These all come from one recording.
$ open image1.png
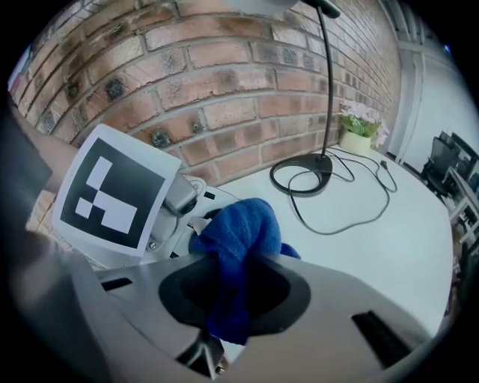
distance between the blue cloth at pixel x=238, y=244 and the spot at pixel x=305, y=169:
0.293 m
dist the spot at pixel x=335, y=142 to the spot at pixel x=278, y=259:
0.558 m
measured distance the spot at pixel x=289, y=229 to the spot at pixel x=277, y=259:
0.117 m
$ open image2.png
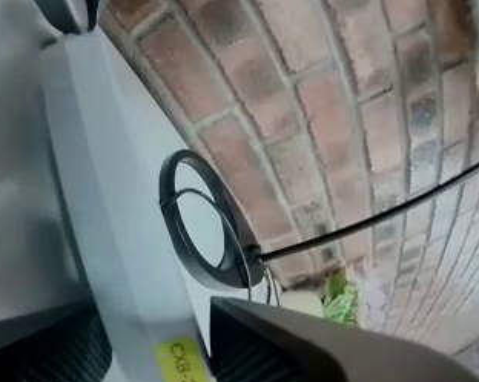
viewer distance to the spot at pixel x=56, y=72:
0.073 m
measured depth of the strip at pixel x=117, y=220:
0.075 m
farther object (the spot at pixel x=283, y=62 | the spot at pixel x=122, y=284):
the spot at pixel x=283, y=62
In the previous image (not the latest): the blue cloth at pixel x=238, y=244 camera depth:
0.093 m
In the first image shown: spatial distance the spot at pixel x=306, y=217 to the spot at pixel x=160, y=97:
0.339 m
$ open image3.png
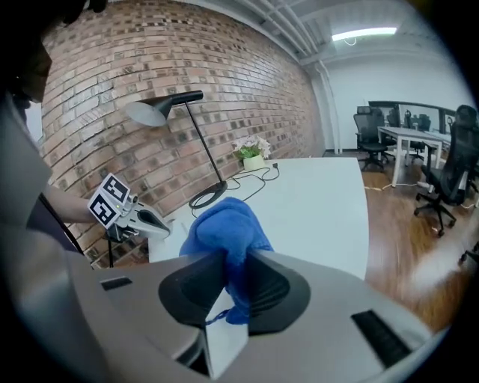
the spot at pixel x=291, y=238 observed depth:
0.190 m
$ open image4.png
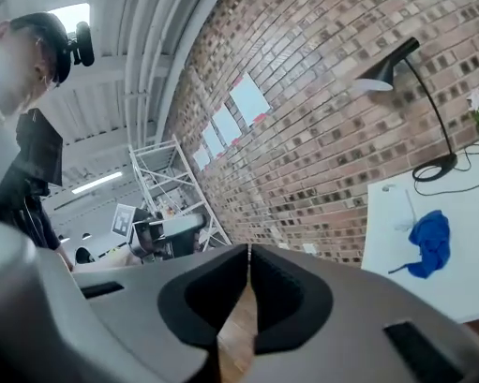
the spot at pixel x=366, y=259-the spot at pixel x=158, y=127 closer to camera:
the spot at pixel x=366, y=259
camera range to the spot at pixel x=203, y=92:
1.016 m
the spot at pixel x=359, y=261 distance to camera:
0.706 m
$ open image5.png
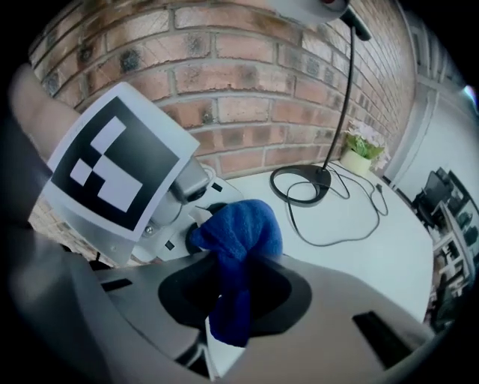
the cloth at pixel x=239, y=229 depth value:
0.101 m
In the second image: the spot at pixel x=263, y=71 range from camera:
0.231 m
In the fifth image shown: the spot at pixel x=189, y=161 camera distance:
0.071 m
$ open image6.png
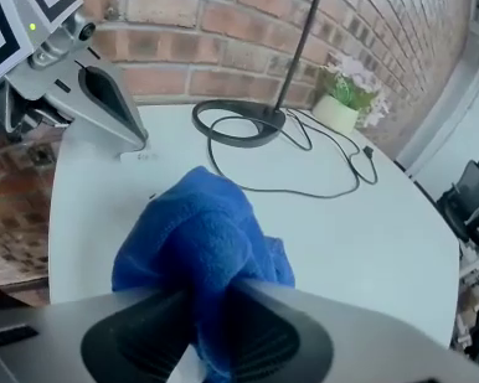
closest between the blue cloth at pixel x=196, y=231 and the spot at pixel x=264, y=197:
the blue cloth at pixel x=196, y=231
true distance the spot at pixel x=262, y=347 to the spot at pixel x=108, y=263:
0.125 m
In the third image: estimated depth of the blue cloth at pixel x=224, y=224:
0.104 m
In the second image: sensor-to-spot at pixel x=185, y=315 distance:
0.079 m
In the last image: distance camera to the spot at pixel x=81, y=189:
0.150 m
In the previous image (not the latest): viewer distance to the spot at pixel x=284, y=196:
0.237 m
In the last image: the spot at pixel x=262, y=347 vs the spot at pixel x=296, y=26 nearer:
the spot at pixel x=262, y=347
